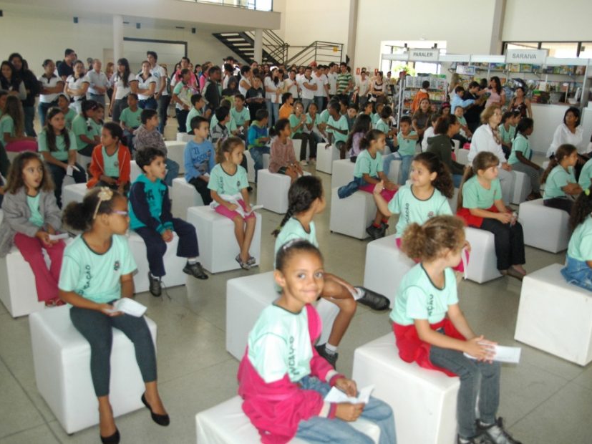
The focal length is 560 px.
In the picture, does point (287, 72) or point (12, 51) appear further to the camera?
point (287, 72)

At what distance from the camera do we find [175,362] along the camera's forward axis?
136 inches

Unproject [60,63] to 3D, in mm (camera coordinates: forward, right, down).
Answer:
(11987, -5070, -3413)

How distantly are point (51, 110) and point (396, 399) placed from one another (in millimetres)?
5134

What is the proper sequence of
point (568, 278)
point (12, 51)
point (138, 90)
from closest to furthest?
point (568, 278) → point (138, 90) → point (12, 51)

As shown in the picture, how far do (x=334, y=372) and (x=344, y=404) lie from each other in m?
0.27

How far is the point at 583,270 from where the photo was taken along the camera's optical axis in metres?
3.67

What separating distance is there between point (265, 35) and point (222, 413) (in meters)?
22.4

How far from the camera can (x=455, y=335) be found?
2784 mm

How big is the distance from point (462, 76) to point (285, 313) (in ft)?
40.6

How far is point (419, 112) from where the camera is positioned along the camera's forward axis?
9152 millimetres

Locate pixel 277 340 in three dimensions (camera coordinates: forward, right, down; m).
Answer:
(2.05, -0.07, 0.44)

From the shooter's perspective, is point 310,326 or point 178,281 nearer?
point 310,326

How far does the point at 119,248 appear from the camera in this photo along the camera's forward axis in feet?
9.68

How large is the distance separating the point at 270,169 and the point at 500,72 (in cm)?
852

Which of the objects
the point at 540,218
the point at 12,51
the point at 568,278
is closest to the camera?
the point at 568,278

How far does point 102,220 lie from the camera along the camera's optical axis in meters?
2.87

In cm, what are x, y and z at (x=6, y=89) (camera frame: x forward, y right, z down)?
(906, -471, -216)

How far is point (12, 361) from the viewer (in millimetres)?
3369

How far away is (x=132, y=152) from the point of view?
850 cm

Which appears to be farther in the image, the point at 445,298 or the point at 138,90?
the point at 138,90

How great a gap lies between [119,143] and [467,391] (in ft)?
14.8

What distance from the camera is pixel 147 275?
4.50 m
